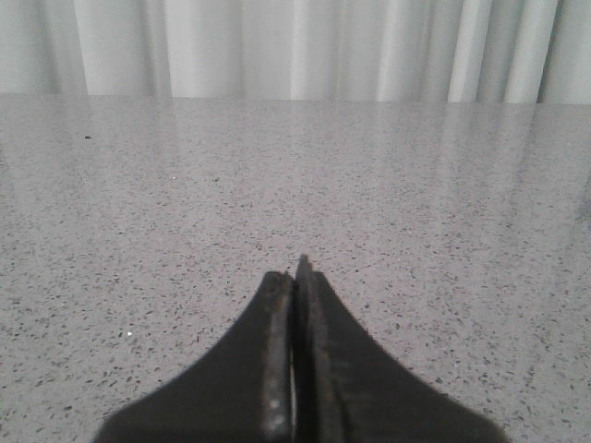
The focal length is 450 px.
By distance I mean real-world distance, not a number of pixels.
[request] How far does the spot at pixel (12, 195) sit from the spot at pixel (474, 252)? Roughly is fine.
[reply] 35 centimetres
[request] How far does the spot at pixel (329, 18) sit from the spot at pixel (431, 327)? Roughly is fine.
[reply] 53 centimetres
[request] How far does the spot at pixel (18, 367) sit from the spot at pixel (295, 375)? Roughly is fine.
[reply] 16 centimetres
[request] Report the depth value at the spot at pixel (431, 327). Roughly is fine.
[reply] 22 centimetres
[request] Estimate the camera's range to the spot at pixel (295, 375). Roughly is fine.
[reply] 10 centimetres
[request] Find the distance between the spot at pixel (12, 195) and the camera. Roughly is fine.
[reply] 36 centimetres
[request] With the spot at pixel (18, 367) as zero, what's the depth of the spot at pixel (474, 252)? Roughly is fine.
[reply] 9 centimetres
